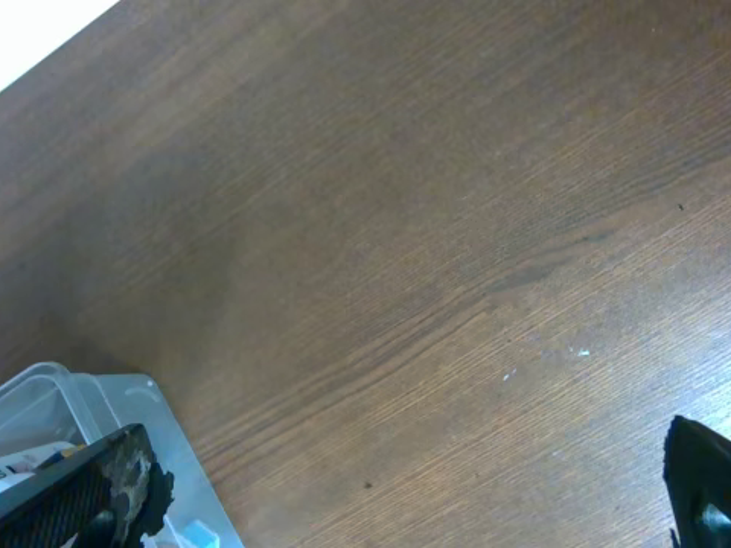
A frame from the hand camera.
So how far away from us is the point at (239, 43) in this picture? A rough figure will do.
Estimated at 43 cm.
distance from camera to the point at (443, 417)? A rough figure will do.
The depth is 36 cm.
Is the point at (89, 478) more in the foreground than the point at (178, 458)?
Yes.
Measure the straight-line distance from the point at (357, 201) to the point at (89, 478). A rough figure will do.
Approximately 33 cm.
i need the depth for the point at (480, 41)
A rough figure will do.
Maybe 38 cm.
